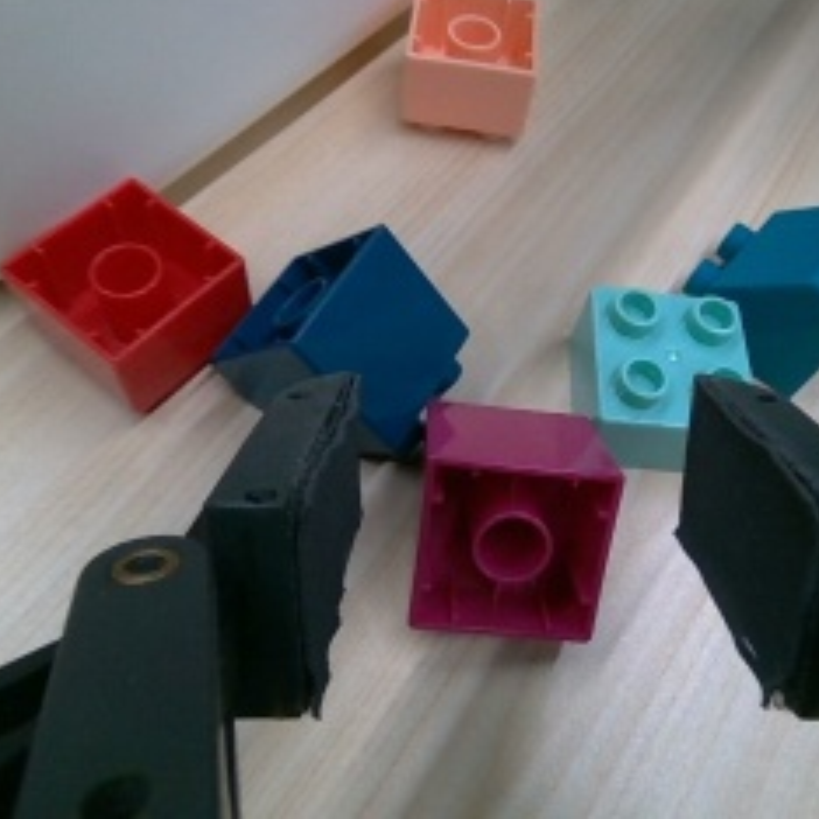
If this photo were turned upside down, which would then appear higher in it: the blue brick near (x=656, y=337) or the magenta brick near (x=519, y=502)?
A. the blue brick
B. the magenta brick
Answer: B
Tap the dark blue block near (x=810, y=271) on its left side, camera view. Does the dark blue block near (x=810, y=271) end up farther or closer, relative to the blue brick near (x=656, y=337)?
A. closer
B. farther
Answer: B
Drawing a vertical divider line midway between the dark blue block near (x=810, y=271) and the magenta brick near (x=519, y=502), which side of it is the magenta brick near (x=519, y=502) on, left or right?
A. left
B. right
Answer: A
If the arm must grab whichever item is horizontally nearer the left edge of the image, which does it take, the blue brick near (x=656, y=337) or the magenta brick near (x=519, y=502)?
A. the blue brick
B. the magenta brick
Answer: B
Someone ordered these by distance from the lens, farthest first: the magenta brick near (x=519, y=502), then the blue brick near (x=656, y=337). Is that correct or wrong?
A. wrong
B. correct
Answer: A
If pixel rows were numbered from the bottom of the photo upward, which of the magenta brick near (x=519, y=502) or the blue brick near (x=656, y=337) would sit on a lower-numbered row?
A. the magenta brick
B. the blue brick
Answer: A
